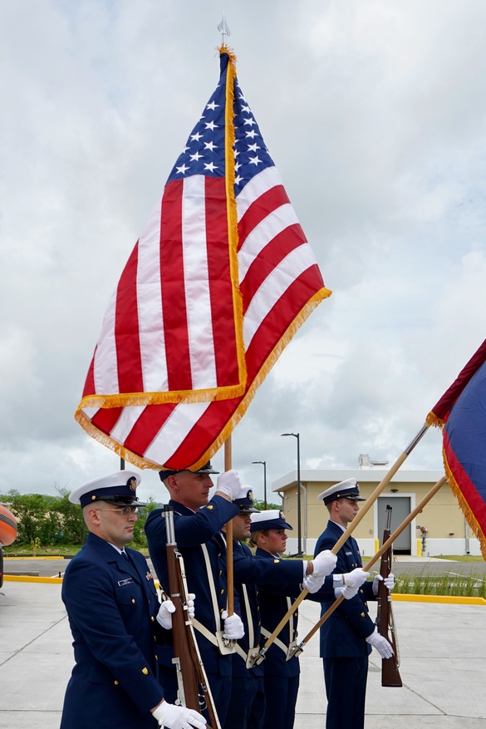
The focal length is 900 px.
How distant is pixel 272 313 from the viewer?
171 inches

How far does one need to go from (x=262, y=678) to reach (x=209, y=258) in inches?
86.7

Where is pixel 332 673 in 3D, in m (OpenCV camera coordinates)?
(0.53, 1.84, 5.22)

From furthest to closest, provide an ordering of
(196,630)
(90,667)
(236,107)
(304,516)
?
(304,516)
(236,107)
(196,630)
(90,667)

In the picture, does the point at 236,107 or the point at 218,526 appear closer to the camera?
the point at 218,526

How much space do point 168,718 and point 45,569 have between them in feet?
74.2

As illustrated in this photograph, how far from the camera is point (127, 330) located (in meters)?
4.30

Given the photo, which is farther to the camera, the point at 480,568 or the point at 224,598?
the point at 480,568

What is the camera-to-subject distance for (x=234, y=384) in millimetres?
4105

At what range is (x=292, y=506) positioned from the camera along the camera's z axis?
44066 mm

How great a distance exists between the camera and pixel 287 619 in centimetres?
462

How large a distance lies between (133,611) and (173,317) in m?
1.47

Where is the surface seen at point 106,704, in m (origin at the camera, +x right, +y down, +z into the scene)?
(-0.50, 1.23, 3.20)

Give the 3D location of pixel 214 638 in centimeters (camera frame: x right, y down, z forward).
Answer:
(-13, 122, 394)

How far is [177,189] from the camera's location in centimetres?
456

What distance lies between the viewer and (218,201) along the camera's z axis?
4.51 meters

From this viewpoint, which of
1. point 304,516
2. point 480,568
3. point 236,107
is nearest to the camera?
point 236,107

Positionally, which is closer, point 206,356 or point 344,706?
point 206,356

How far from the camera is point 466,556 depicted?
36.8m

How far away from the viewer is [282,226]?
456cm

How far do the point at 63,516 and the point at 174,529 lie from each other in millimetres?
34972

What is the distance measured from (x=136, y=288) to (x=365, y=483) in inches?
1256

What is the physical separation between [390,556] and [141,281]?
3.06 meters
